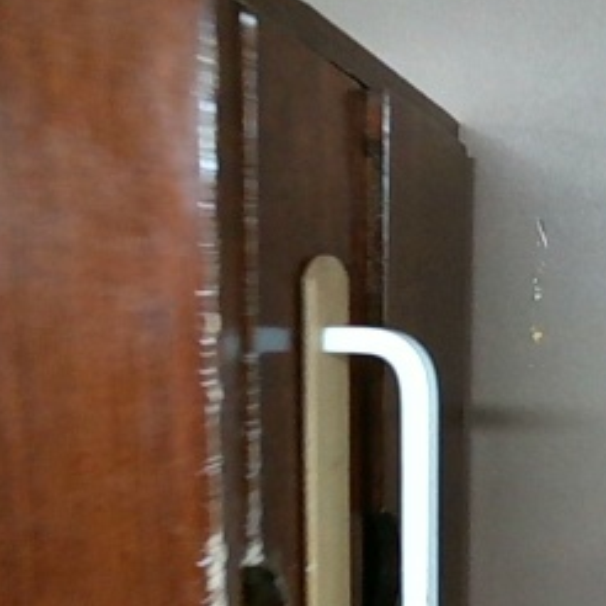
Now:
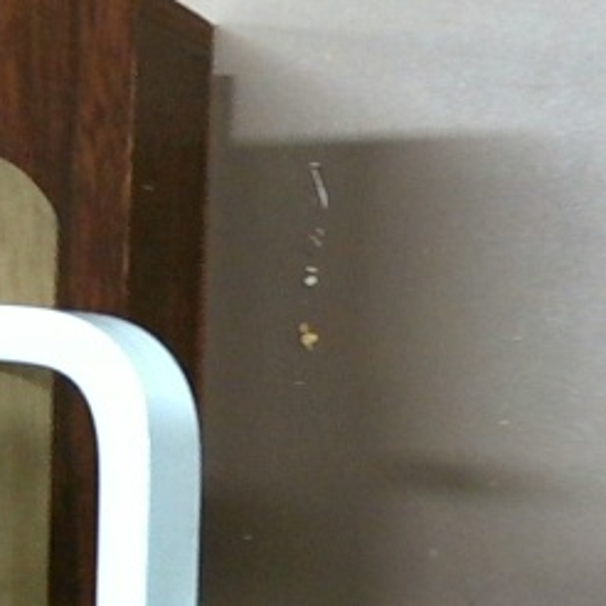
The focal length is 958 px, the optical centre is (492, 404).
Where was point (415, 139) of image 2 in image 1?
out of view
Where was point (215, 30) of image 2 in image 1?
[461, 127]
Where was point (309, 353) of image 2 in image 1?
[537, 345]
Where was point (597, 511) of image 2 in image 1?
out of view
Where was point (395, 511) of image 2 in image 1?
[600, 449]
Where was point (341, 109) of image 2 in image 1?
[554, 182]
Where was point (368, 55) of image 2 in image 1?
[572, 146]
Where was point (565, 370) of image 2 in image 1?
out of view
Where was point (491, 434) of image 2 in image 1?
out of view
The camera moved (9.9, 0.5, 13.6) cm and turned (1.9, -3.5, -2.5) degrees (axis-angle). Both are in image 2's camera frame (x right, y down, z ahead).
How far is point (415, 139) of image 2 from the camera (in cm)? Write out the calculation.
Same point in image 1: out of view, so can't triangulate
Depth ≈ 26.9 cm
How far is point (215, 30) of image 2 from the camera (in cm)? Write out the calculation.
Same point in image 1: (461, 127)
Lens distortion: small
Corrected for the turn = (461, 127) rotated by (-1.9, 3.5, 2.5) degrees = (531, 161)
Shift in x = 531 - 215 = 316 px
Pixels from centre = 531 - 492 = 39 px
Depth = (focal length * move right - pixels from centre * move ahead) / shift = (958 * 9.9 - 39 * 13.6) / 316 = (9484.2 - 530.4) / 316 = 8953.8 / 316 = 28.3 cm
